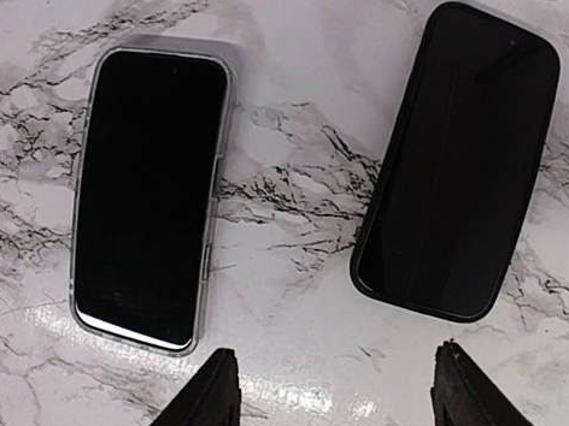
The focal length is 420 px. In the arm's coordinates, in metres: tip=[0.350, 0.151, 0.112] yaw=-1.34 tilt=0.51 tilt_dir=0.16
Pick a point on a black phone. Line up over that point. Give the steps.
Black phone: at (157, 113)
Going straight down, the gripper lands at: (328, 279)
Offset right in the picture: about -0.080 m
Offset up in the picture: about 0.080 m
Picture right, in the arm's axes = (cos(yaw), sin(yaw)) = (cos(-1.34), sin(-1.34)) = (0.229, -0.973)
Picture up, in the arm's axes = (-sin(yaw), cos(yaw)) = (0.973, 0.229)
Move = offset right * picture right + offset up * picture up = -0.080 * (0.229, -0.973) + 0.080 * (0.973, 0.229) = (0.060, 0.096) m
Goal = tip + move = (0.350, 0.151) + (0.060, 0.096) = (0.410, 0.247) m
Distance to move = sqrt(0.060^2 + 0.096^2) = 0.113 m
Lined up before moving (within 0.02 m)? 0.113 >= 0.02, so no
